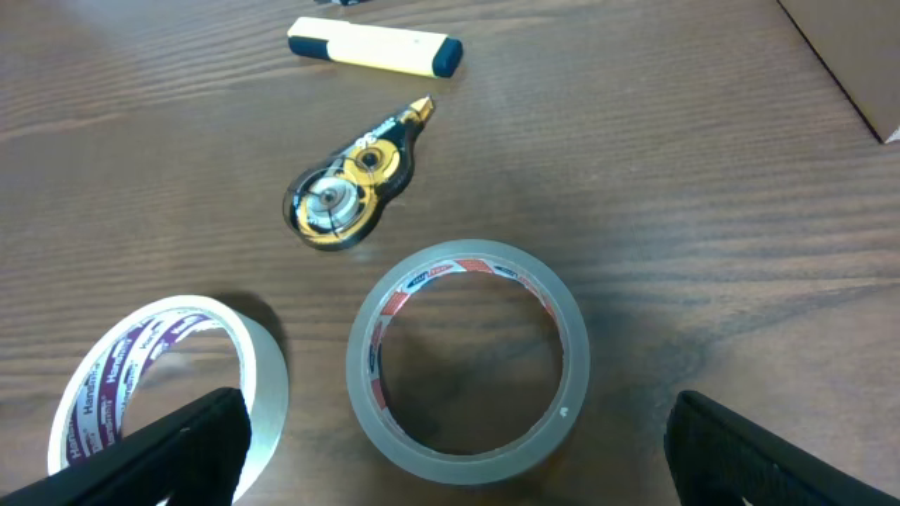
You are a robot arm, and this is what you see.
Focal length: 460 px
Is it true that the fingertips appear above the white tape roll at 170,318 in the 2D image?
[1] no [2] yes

1

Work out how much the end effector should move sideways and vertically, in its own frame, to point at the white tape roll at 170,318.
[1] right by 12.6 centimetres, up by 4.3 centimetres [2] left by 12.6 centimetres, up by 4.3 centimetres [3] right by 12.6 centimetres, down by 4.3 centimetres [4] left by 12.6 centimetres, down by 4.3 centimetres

4

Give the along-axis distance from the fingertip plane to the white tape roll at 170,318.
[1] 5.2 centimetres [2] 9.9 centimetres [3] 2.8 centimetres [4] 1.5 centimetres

2

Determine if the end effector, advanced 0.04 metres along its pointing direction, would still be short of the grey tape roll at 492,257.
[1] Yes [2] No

1

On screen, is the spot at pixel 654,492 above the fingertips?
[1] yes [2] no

2

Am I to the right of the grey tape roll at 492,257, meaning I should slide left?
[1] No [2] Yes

1

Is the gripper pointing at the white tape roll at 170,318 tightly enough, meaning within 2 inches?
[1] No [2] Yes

1

